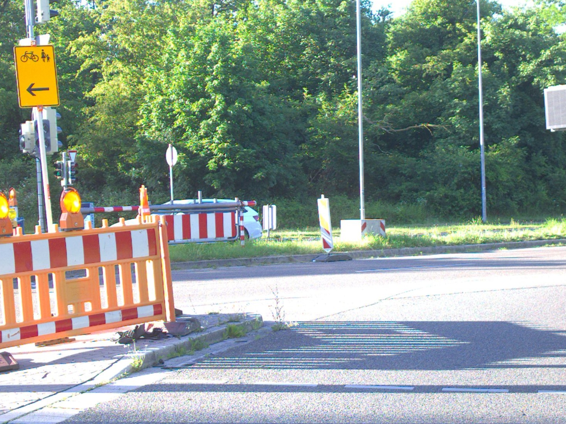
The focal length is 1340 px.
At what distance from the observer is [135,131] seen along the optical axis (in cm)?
6191

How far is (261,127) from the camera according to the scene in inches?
2196

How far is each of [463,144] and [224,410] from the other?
54.2m

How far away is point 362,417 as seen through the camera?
8784 millimetres

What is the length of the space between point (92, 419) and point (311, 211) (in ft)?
157

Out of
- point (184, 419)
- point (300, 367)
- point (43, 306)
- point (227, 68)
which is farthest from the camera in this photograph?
point (227, 68)

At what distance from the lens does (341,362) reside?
1148 centimetres

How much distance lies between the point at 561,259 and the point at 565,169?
131ft

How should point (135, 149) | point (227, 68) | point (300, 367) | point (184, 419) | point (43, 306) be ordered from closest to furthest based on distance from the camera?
1. point (184, 419)
2. point (300, 367)
3. point (43, 306)
4. point (227, 68)
5. point (135, 149)

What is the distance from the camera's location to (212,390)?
9860 millimetres

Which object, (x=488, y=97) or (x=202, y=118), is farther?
(x=488, y=97)

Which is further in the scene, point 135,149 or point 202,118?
point 135,149

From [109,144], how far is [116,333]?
1887 inches

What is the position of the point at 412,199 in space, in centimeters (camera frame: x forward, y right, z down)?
(5987, 579, -56)

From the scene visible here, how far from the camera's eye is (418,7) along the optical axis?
7960 cm

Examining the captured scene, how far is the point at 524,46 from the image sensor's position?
65947 mm

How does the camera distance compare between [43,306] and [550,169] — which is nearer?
[43,306]

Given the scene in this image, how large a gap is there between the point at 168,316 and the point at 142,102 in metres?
48.6

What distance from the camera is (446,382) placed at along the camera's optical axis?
1027cm

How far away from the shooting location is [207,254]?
26.3 metres

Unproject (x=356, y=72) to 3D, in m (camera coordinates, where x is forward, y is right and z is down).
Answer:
(67.17, 3.67, -6.95)

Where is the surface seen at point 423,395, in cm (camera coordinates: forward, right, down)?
(974, 102, 132)

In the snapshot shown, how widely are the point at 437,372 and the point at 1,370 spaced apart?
138 inches
